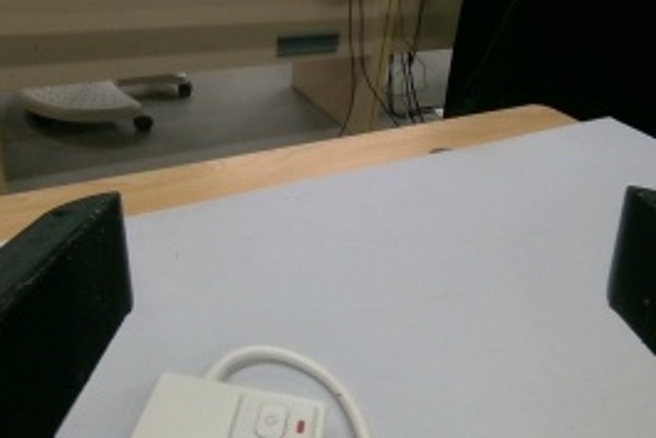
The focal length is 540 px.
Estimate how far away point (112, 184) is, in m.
0.494
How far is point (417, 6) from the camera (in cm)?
177.7
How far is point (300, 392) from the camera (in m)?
0.294
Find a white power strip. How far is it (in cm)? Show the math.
Location: (219, 429)
Opposite edges: (139, 425), (323, 425)
Size in the image = 323 - 139 = 184 px
True size: about 8.4 cm
Depth = focal length * true size / size in the image = 540 * 8.4 / 184 = 24.7 cm
